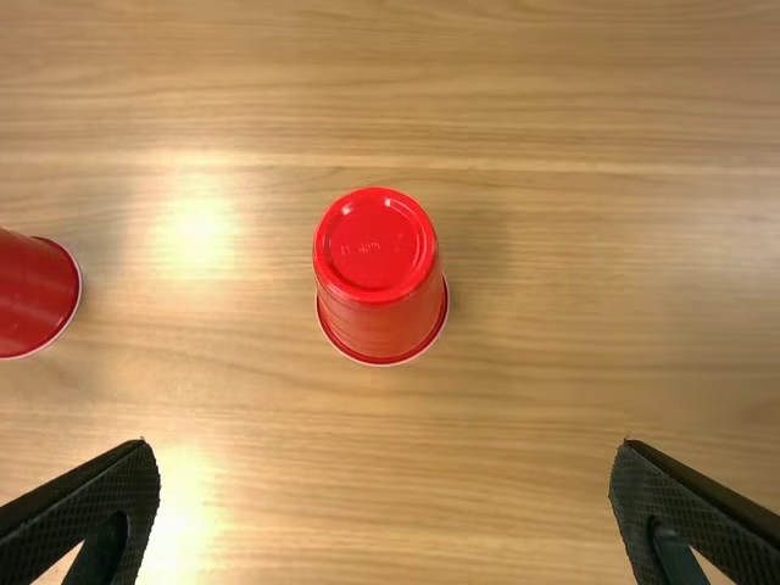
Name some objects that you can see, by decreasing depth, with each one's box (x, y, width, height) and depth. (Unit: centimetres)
1. red plastic cup: [0, 229, 82, 131]; 32.5 cm
2. red plastic cup: [313, 186, 135, 180]; 23.2 cm

